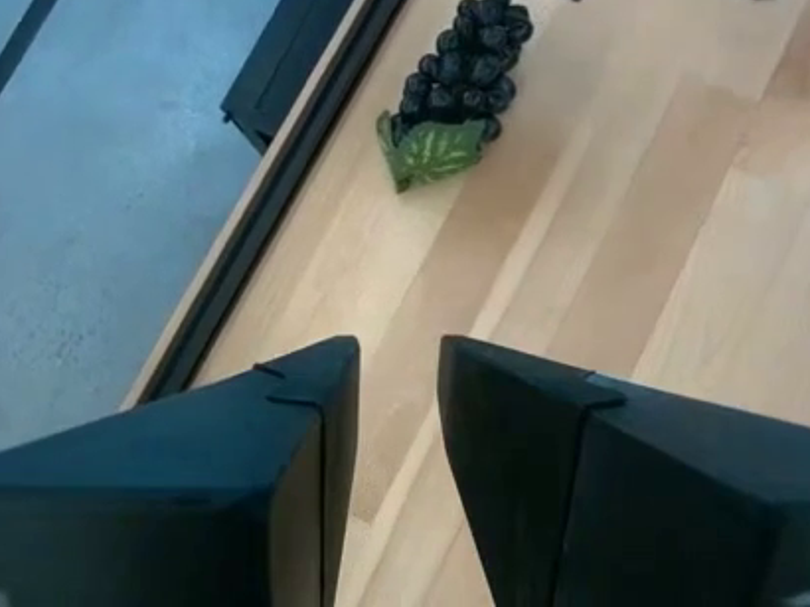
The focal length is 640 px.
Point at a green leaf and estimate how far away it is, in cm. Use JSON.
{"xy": [441, 149], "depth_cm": 39.2}
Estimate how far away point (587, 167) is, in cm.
40.5
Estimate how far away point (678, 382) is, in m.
0.359
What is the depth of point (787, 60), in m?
0.396
